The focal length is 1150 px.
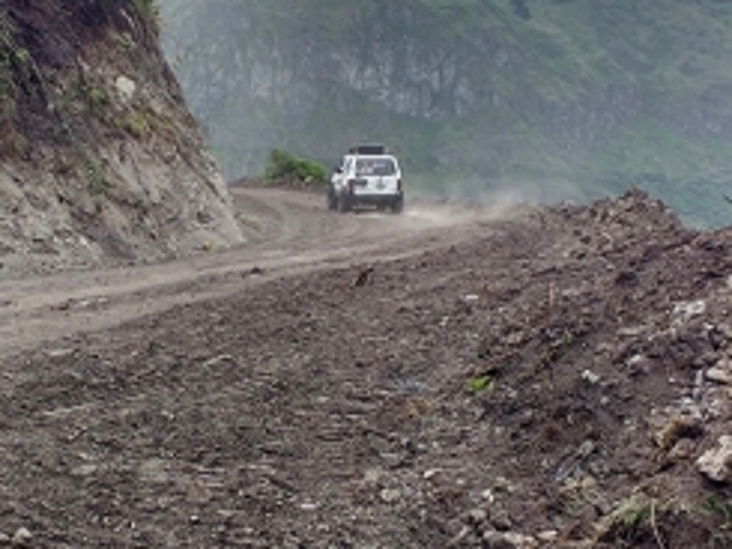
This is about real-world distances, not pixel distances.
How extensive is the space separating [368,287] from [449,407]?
14.3ft

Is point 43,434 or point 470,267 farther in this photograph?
point 470,267

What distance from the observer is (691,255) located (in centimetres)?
951

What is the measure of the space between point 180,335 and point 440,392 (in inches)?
90.3

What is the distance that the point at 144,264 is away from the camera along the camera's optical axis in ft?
51.3

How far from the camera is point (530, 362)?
8519mm

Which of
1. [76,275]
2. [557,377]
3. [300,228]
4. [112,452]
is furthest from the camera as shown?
[300,228]

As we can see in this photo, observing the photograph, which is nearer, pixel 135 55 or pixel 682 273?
pixel 682 273

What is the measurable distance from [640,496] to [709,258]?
3514 millimetres

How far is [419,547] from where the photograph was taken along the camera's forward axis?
6.11m

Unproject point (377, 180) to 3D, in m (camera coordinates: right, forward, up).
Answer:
(0.27, 30.20, 2.43)

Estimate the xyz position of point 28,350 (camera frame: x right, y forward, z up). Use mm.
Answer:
(-2536, 8404, -572)

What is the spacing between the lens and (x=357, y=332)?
10404 mm

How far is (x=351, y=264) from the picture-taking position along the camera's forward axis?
50.6ft

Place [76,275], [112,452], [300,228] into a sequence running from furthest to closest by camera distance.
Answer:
[300,228] > [76,275] > [112,452]

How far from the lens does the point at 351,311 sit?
11252mm

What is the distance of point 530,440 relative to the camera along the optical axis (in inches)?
291

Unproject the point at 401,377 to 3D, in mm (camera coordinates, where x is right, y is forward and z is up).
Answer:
(270, 9108, -812)

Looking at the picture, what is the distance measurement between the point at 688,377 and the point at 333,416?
7.74 ft

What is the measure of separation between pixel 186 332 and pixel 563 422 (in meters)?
3.60

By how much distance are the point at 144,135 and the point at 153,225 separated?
2.33m

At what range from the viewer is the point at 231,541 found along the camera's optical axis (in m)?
5.78
